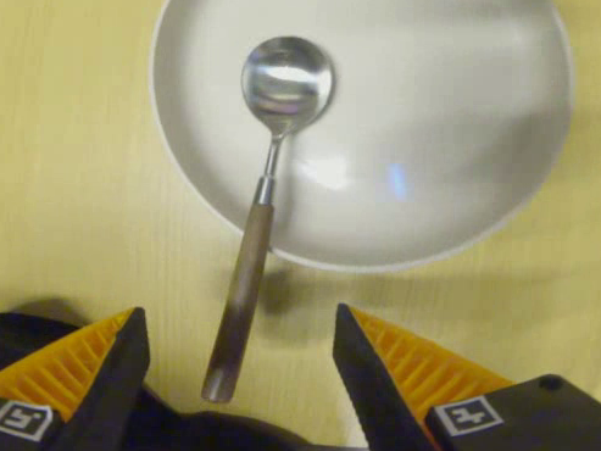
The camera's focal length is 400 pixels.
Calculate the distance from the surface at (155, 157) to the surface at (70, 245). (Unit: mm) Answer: 93mm
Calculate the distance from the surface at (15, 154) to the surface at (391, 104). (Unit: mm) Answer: 260mm
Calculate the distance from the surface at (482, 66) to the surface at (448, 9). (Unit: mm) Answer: 41mm
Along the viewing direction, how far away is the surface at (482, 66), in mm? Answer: 177mm
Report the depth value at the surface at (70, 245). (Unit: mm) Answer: 232mm
